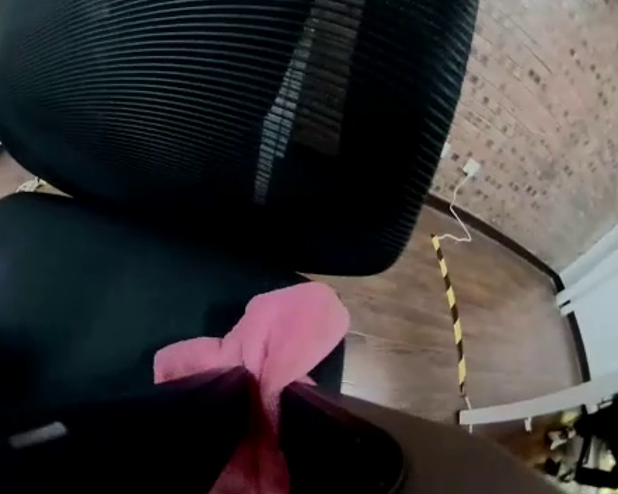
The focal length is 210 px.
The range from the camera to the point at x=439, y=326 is seventy-eight centimetres.
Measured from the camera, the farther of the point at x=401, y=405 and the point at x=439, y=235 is the point at x=439, y=235.
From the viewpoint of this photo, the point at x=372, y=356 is sixty-three centimetres away.
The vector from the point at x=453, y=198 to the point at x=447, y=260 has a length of fifty centimetres.
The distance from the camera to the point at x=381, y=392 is fifty-six centimetres.
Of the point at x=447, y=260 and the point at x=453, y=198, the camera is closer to the point at x=447, y=260.
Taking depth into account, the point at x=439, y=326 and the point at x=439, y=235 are sixty centimetres apart.
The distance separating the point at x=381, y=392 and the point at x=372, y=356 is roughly twelve centimetres.
